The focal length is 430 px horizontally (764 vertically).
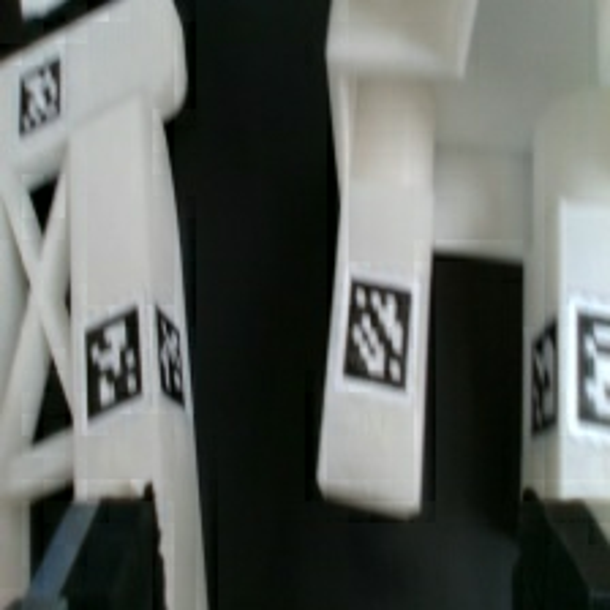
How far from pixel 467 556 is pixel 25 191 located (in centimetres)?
19.9

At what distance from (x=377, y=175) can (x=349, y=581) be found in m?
0.081

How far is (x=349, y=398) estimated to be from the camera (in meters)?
0.133

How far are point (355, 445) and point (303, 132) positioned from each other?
0.093 m

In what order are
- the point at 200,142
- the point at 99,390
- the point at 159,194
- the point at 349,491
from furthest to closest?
the point at 200,142 > the point at 159,194 > the point at 99,390 > the point at 349,491

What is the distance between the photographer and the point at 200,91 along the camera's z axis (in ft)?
0.674

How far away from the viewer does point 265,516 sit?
161 mm

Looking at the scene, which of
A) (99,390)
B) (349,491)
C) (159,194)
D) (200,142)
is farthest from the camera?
(200,142)

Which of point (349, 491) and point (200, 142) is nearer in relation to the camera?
point (349, 491)

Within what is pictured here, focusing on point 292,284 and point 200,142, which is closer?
point 292,284

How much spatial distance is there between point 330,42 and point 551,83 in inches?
3.32

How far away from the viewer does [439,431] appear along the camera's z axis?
0.158m

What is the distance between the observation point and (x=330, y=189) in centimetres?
18.4

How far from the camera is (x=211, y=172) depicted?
19.5cm

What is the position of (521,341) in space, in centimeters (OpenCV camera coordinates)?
(7.8, 0.9, 16.0)

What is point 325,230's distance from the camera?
18.1 cm

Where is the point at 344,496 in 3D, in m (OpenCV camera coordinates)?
(0.011, 0.034, 0.131)

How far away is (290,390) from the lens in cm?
16.9

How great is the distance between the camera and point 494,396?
0.516 ft

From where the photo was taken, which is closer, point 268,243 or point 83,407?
point 83,407

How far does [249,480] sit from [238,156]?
3.23 inches

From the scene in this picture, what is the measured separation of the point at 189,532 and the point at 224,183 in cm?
8.6

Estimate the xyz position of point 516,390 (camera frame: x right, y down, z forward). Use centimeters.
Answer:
(7.5, 1.8, 15.7)
